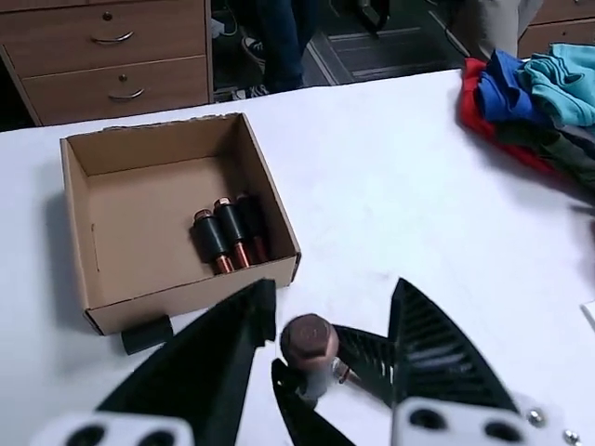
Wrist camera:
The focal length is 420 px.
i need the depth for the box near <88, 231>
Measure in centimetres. 33.8 cm.
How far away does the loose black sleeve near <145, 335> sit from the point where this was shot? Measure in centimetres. 29.9 cm.
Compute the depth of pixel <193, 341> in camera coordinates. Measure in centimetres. 10.1 cm.
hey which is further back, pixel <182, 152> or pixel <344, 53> Pixel <344, 53>.
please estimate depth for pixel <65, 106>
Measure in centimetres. 122.5 cm.
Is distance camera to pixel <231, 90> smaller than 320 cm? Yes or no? Yes.
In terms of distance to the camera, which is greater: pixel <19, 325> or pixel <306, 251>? Pixel <306, 251>.
